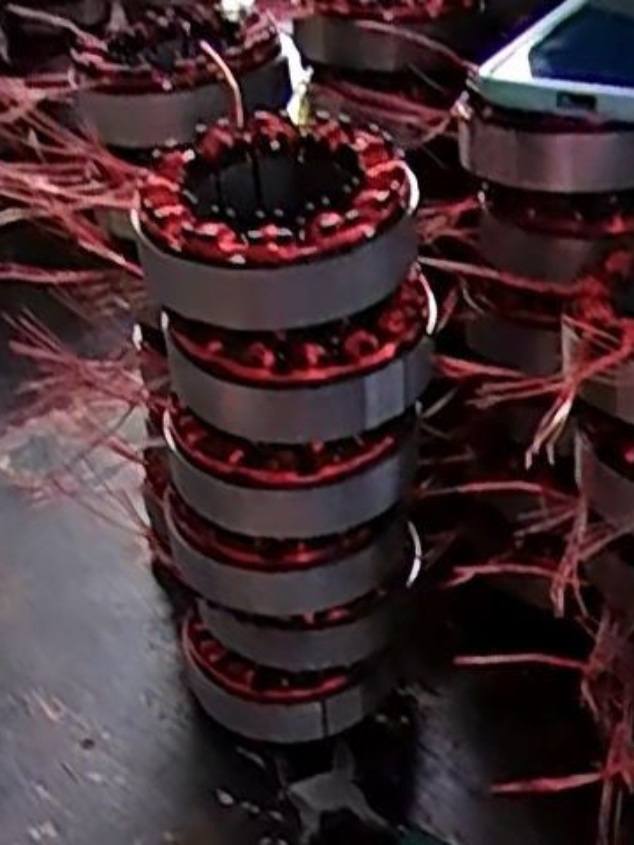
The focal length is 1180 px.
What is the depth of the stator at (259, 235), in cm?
38.1
